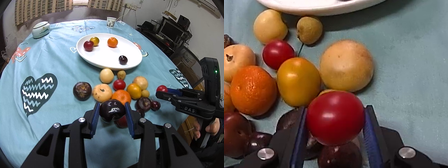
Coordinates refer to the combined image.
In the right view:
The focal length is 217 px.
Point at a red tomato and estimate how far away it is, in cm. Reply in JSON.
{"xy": [335, 118], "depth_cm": 10.4}
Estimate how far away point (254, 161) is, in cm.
7.2
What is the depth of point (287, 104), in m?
0.173
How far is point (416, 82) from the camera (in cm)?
17.4
